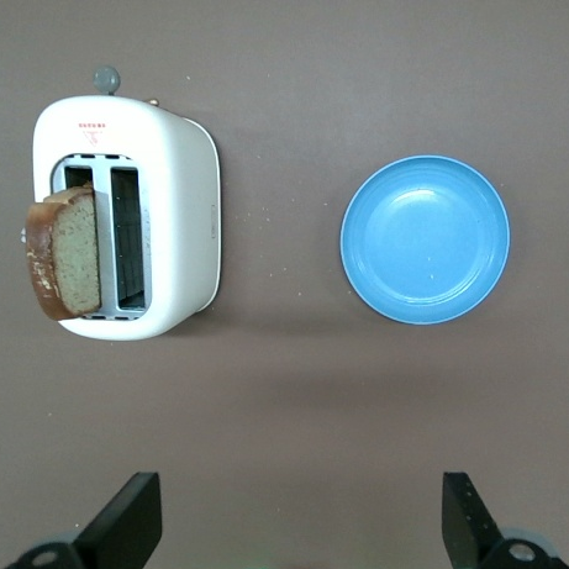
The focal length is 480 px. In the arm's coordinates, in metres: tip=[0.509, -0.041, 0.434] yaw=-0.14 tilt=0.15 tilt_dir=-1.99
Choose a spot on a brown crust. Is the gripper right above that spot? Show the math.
Brown crust: at (42, 215)
Going straight down, the gripper lands at: (339, 268)
Offset right in the image ≈ -0.223 m
Offset up in the image ≈ 0.082 m
Image right, in the arm's axes = (cos(yaw), sin(yaw)) = (cos(-0.14), sin(-0.14)) = (0.990, -0.140)
Image up, in the arm's axes = (-sin(yaw), cos(yaw)) = (0.140, 0.990)
Move = offset right × image right + offset up × image up = -0.223 × (0.990, -0.140) + 0.082 × (0.140, 0.990) = (-0.209, 0.112) m
Target = tip + move = (0.509, -0.041) + (-0.209, 0.112) = (0.300, 0.071) m
Length of the move = √((-0.209)² + 0.112²) = 0.237 m
Lined up (within 0.02 m)? 0.237 ≥ 0.02, so no
